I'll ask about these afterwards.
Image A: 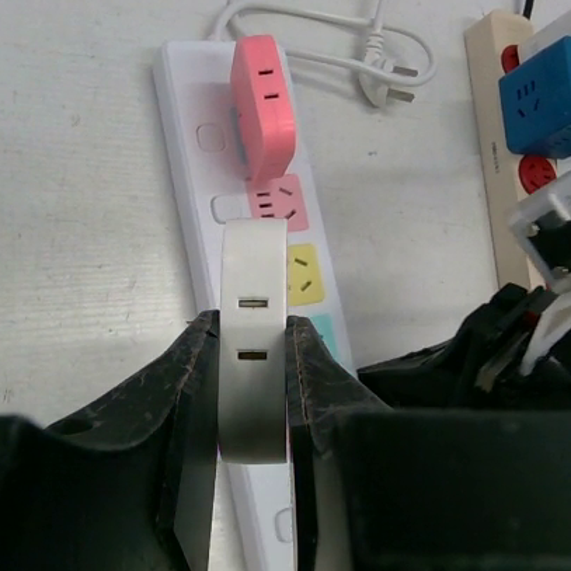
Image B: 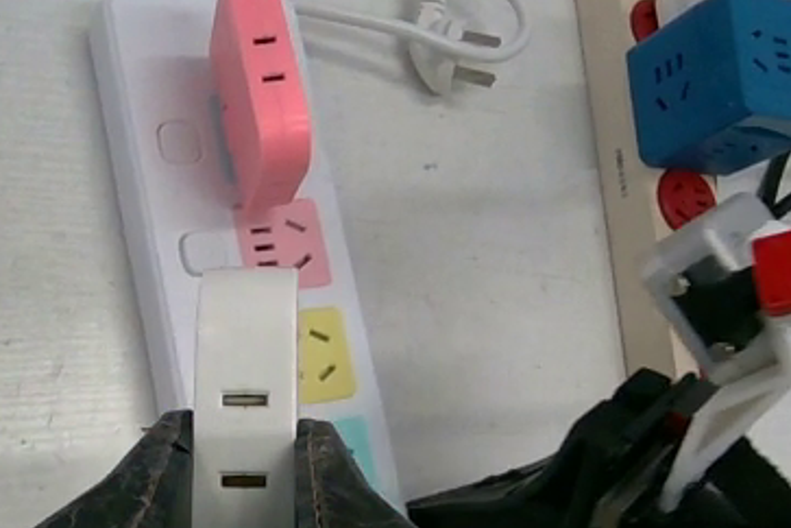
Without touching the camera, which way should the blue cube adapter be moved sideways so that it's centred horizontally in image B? Left.
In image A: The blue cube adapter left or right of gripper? Right.
